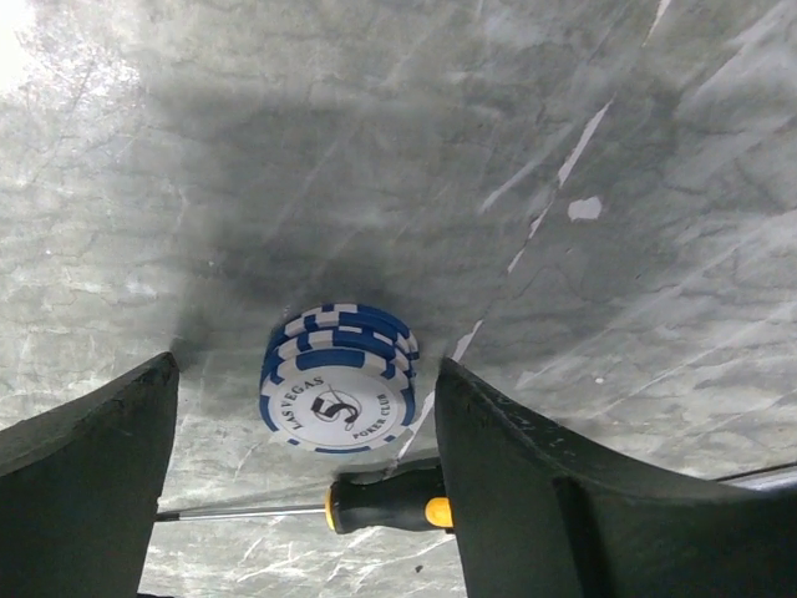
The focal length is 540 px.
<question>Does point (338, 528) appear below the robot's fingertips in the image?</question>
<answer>Yes.</answer>
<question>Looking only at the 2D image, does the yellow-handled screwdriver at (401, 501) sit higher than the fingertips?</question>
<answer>No.</answer>
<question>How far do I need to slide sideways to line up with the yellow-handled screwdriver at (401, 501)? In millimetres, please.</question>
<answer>30 mm to the right.</answer>
